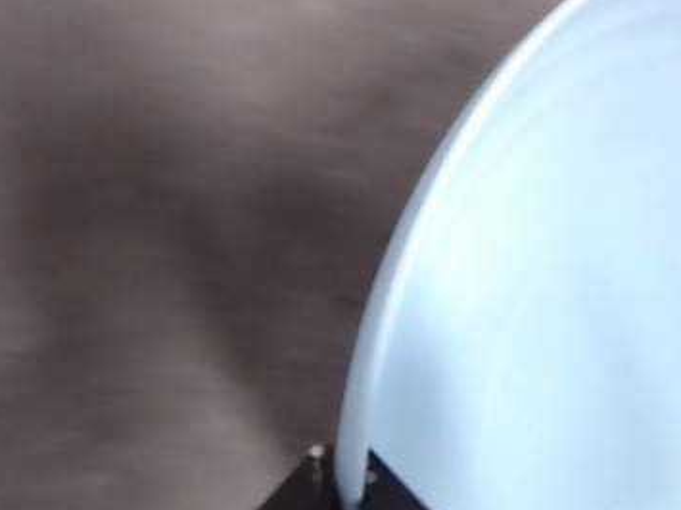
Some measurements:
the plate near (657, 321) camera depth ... 183 mm.
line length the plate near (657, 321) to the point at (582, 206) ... 33 mm.
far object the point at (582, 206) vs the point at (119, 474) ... The point at (119, 474).
